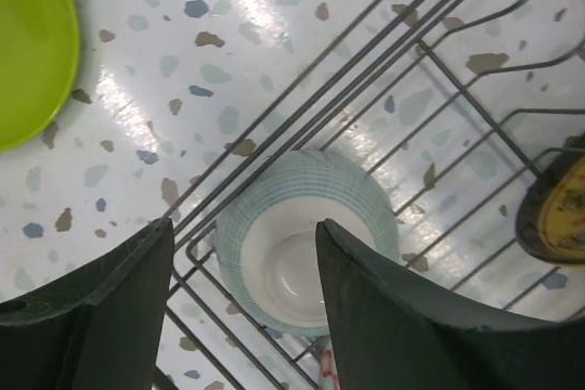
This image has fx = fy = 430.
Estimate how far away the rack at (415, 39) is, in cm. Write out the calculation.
Physical size ≈ 18.4 cm
Edge pixels: (316, 57), (515, 256)
Apparent size = √((515 − 316)² + (256 − 57)²) = 281 px
Depth = focal length × physical size ÷ apparent size = 430 × 18.4 ÷ 281 = 28.2 cm
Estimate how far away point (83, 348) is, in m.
0.070
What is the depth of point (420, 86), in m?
0.270
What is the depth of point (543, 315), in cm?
27.9
